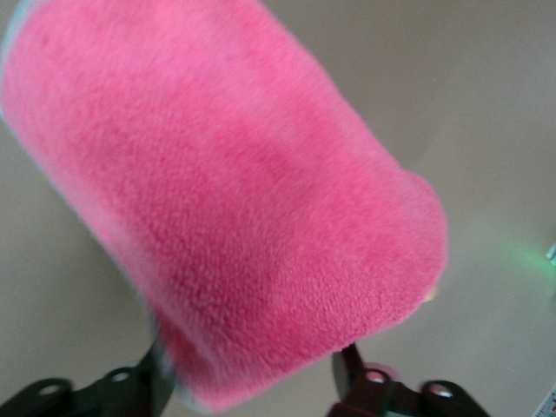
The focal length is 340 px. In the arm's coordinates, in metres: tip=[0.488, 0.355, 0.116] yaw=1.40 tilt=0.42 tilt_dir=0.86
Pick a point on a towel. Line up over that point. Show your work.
Towel: at (226, 192)
Where the gripper would land: (259, 339)
Offset right in the image ≈ -0.010 m
Offset up in the image ≈ 0.073 m
Image right, in the arm's axes = (cos(yaw), sin(yaw)) = (cos(1.40), sin(1.40)) = (0.170, 0.985)
Image up, in the arm's axes = (-sin(yaw), cos(yaw)) = (-0.985, 0.170)
Move = offset right × image right + offset up × image up = -0.010 × (0.170, 0.985) + 0.073 × (-0.985, 0.170) = (-0.074, 0.003) m
Target = tip + move = (0.488, 0.355) + (-0.074, 0.003) = (0.414, 0.358) m
Length of the move = √((-0.074)² + 0.003²) = 0.074 m
Lined up before the move (within 0.02 m)? 0.074 ≥ 0.02, so no
